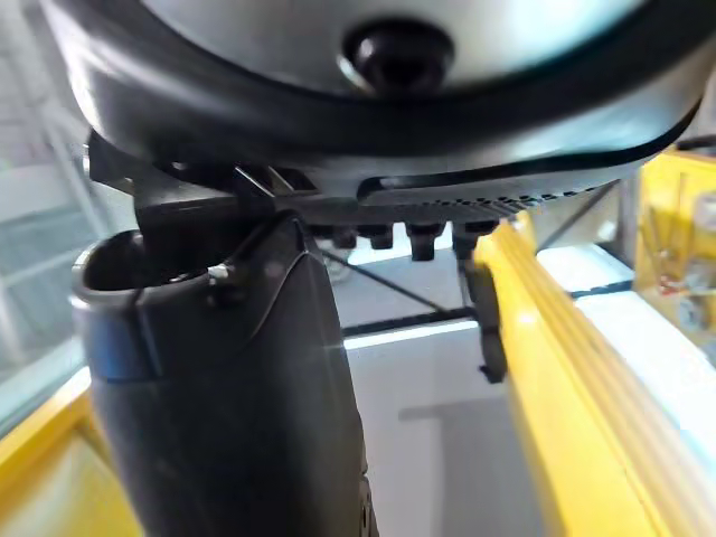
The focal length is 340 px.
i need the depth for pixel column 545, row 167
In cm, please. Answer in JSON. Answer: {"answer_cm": 6.7}
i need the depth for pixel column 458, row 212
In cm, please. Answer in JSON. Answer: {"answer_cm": 8.5}
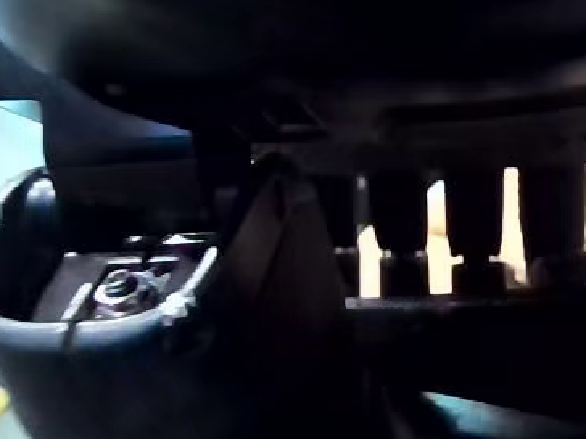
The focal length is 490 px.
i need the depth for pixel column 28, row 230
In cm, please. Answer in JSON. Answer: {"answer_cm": 7.5}
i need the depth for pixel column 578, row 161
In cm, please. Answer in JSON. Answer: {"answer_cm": 7.6}
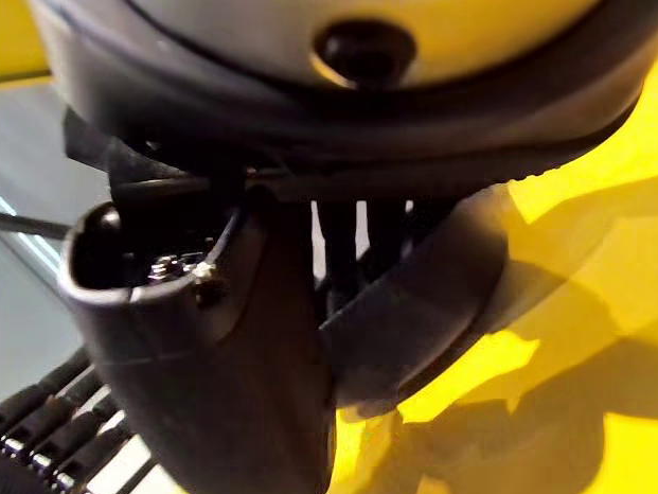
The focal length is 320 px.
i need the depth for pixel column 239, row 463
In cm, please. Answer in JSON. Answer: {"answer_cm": 6.7}
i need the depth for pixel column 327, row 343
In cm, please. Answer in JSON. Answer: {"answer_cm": 8.3}
